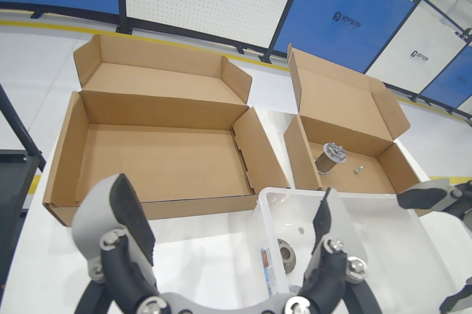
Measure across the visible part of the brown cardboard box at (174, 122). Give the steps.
Physical size: about 33.1 cm
Opposite edges: (60, 132), (257, 116)
Size in pixels = sqrt((257 - 60)^2 + (132 - 116)^2) = 198 px
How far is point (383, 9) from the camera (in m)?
1.72
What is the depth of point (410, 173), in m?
0.46
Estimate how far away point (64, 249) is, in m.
0.26
